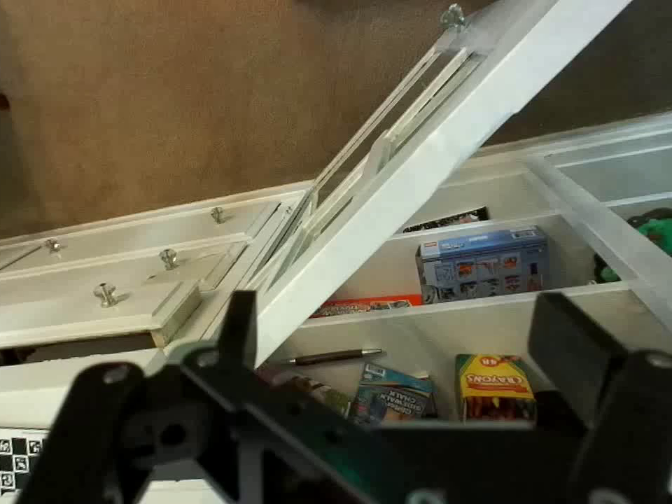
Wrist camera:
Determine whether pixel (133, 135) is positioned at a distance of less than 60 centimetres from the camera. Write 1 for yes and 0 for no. 0
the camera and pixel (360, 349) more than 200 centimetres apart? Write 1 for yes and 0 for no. 0
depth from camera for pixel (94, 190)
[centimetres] 138.7 centimetres
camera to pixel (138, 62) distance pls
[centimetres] 124.8 centimetres
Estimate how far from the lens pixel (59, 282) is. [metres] 0.951 metres
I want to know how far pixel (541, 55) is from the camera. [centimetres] 27.7 centimetres
